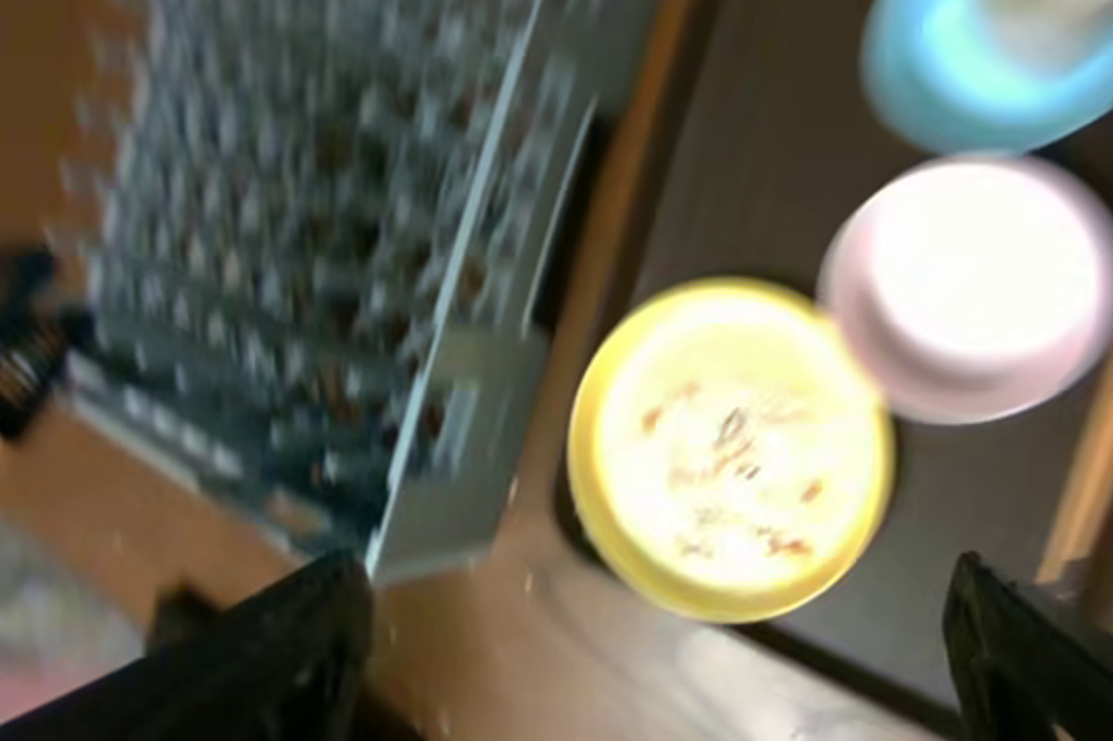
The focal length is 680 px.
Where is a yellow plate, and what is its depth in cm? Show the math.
Position in the image: (765, 320)
Edge pixels: (629, 317), (821, 590)
Apparent span = √((821 − 629)² + (590 − 317)²) = 334 px
Actual span ≈ 18.7 cm
Distance from the camera = focal length × actual span ÷ apparent span = 680 × 18.7 ÷ 334 = 38.1 cm
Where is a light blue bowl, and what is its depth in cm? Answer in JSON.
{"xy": [951, 92], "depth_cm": 34.2}
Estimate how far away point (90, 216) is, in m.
0.693
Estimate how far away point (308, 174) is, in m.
0.538
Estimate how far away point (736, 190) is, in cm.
40.3
